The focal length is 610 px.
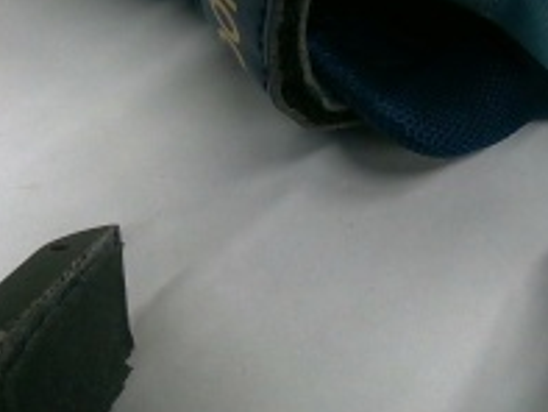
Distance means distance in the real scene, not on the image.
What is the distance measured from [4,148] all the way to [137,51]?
37mm

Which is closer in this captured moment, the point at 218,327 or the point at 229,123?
the point at 218,327

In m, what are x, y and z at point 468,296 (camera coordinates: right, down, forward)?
(0.037, 0.017, 0.111)

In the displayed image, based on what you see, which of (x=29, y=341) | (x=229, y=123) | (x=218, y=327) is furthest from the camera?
(x=229, y=123)

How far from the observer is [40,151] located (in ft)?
0.431

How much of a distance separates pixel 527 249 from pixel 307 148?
1.92 inches

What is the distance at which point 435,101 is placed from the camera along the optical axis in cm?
11.4

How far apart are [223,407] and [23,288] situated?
4.6cm

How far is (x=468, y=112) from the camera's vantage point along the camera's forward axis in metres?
0.115

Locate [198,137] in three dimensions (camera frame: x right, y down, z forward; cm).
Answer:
(-1.6, -1.5, 13.1)

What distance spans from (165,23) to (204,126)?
0.105ft

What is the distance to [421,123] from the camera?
0.111m

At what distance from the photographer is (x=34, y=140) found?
5.23 inches

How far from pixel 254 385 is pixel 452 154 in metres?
0.057

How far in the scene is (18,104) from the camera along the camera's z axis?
0.452ft

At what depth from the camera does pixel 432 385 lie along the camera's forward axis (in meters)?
0.104

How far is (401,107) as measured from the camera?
4.35 inches

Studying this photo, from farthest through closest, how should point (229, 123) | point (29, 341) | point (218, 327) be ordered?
point (229, 123)
point (218, 327)
point (29, 341)

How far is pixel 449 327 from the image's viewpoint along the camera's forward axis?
0.109 metres

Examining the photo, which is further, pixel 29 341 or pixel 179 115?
pixel 179 115

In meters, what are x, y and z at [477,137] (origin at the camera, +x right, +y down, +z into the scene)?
(0.040, -0.013, 0.117)

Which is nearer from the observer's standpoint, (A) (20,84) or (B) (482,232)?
(B) (482,232)

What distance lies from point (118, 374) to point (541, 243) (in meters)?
0.081
